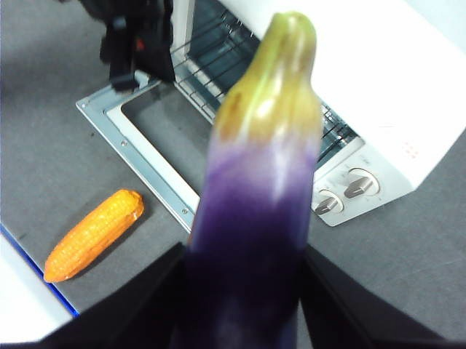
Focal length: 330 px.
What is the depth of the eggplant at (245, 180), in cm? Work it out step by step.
Physical size ≈ 3.4 cm
Edge pixels: (204, 176), (311, 189)
Size in pixels = √((311 − 204)² + (189 − 176)²) = 108 px
Distance = focal length × physical size ÷ size in pixels = 330 × 3.4 ÷ 108 = 10.4 cm
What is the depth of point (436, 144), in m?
0.333
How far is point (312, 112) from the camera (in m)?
0.103
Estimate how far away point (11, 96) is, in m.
0.463
